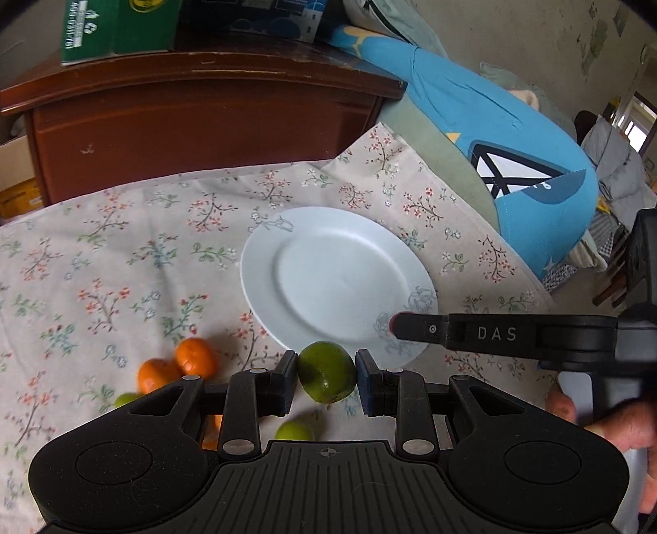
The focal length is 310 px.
Straight-line distance, the blue cushion located at column 513, row 143 to the round green fruit located at column 327, row 371?
Approximately 0.306 m.
Depth comparison between the spot at column 135, row 54 and the blue cushion located at column 513, row 143: which is farther?
The blue cushion located at column 513, row 143.
What depth does the camera see the dark wooden cabinet located at column 197, row 111 at?
Approximately 0.268 m.
What's the z-distance of the white plate located at column 329, row 263 from the camera?
Approximately 0.318 m.
What's the depth of the round green fruit located at column 327, row 371 in this frame?
Approximately 0.133 m.
